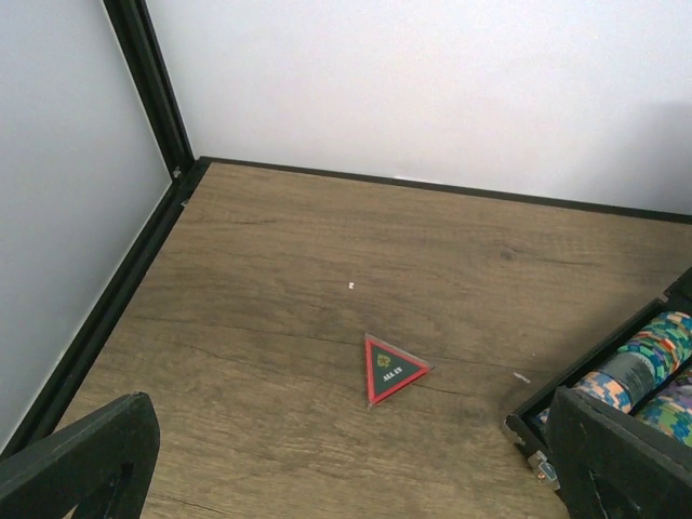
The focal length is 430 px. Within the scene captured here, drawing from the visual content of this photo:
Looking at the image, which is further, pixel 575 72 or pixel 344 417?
pixel 575 72

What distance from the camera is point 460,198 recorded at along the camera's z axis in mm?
527

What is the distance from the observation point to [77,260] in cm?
44.0

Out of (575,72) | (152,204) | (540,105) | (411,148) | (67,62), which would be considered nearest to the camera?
(67,62)

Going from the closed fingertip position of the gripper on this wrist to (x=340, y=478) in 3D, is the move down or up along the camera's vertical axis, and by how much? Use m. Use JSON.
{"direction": "down", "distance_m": 0.131}

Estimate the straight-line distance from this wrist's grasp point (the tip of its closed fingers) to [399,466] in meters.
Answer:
0.268

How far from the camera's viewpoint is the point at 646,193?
524mm

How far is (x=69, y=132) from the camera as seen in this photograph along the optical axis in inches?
16.01

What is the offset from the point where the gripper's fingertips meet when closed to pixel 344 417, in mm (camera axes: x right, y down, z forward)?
(-6, 94, 258)

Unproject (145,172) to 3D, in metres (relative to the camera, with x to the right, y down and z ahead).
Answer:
(-0.263, -0.116, 0.539)

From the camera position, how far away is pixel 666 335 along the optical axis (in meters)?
0.357

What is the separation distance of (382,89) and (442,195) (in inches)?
5.77

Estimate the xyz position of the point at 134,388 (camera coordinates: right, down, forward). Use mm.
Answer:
(-187, 109, 365)

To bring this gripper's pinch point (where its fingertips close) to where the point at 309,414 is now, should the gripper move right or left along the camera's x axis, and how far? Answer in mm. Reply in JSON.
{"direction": "left", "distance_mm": 35}

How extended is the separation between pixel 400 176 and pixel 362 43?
0.178m

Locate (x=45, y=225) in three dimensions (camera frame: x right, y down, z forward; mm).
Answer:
(-285, -35, 393)

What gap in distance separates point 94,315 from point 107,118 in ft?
0.707

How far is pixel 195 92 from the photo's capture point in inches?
20.61

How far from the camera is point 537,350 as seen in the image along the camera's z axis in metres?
0.396

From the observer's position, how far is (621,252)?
476 millimetres

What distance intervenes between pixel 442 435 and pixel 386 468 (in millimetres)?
54

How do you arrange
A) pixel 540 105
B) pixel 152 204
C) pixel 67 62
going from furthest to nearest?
1. pixel 152 204
2. pixel 540 105
3. pixel 67 62

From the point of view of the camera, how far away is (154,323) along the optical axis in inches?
15.95

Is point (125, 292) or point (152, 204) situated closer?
point (125, 292)

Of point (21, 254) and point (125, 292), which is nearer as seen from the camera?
point (21, 254)

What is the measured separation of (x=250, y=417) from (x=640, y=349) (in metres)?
0.332

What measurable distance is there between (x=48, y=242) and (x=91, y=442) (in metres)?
0.410
